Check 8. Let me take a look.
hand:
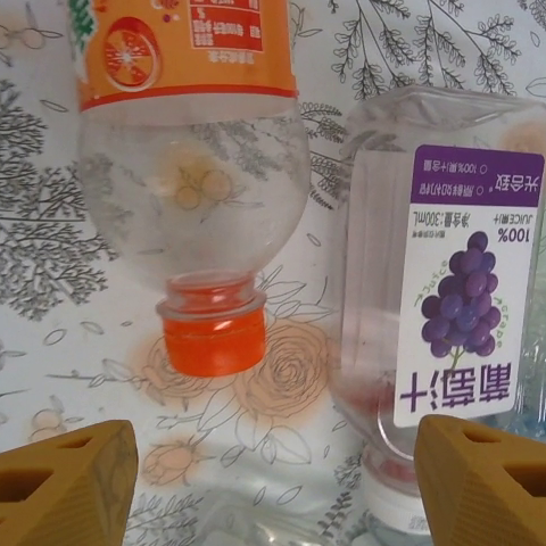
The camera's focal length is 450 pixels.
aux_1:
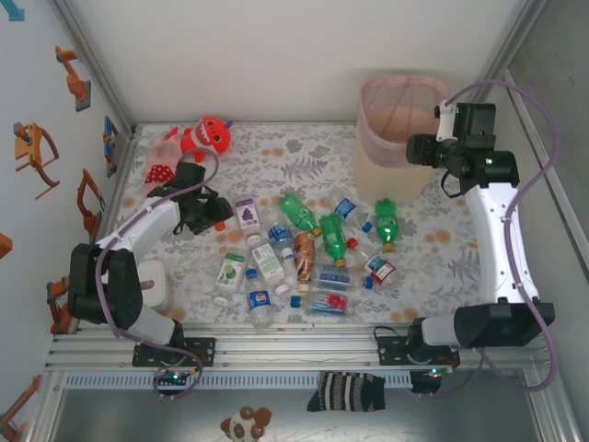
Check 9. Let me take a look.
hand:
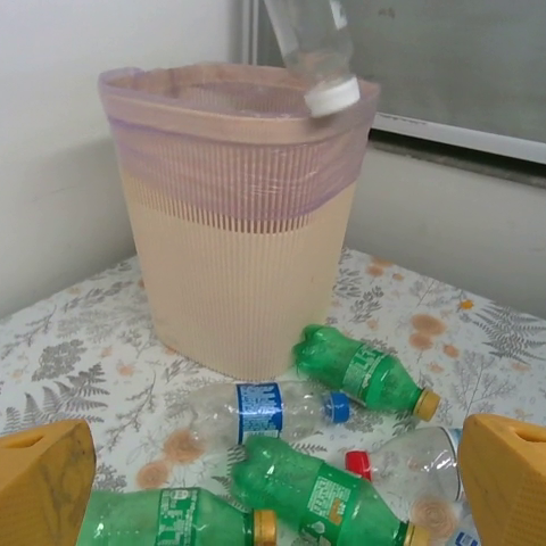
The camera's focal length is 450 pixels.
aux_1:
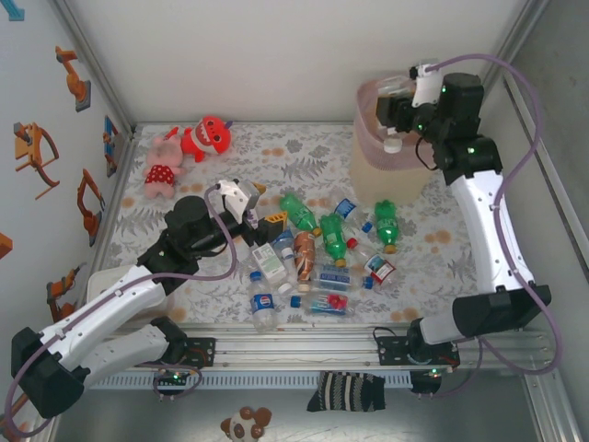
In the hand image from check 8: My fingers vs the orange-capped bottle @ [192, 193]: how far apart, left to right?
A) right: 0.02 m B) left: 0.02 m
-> B) left: 0.02 m
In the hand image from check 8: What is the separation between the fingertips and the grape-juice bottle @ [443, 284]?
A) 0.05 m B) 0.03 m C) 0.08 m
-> C) 0.08 m
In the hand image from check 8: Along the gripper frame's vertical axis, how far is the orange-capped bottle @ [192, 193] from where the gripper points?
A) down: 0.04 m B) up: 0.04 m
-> B) up: 0.04 m
